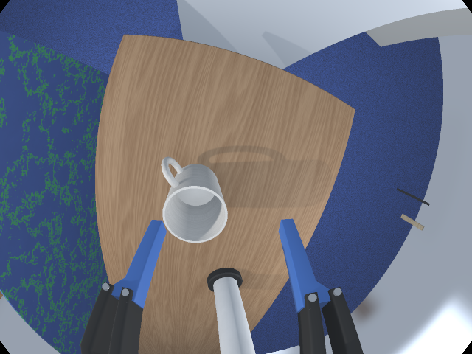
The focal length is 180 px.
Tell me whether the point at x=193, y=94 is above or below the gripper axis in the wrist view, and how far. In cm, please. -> Up by 7.3 cm
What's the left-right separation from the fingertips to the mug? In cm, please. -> Left by 6.7 cm
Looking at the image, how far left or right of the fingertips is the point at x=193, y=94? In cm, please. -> Left by 5.8 cm
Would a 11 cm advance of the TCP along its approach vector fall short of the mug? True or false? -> True
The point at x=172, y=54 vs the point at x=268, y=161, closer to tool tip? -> The point at x=268, y=161
